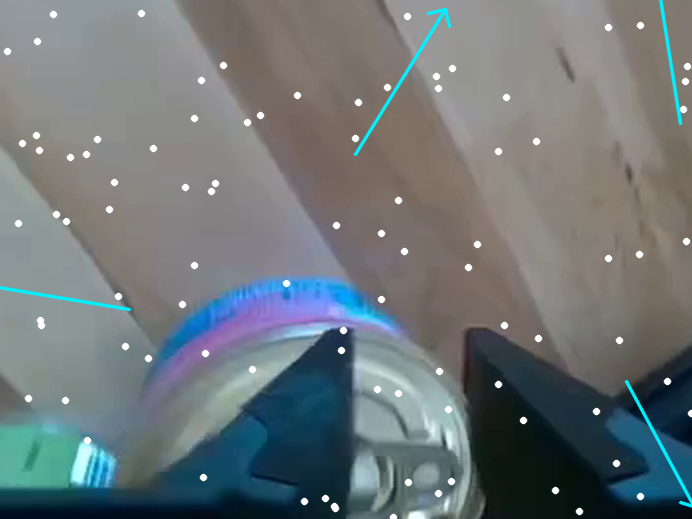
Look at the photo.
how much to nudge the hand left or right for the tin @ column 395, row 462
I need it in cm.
0.2 centimetres left

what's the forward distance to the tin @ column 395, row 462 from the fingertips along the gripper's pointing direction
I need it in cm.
~2.6 centimetres

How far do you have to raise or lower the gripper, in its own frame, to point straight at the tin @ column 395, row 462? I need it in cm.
4.4 centimetres down

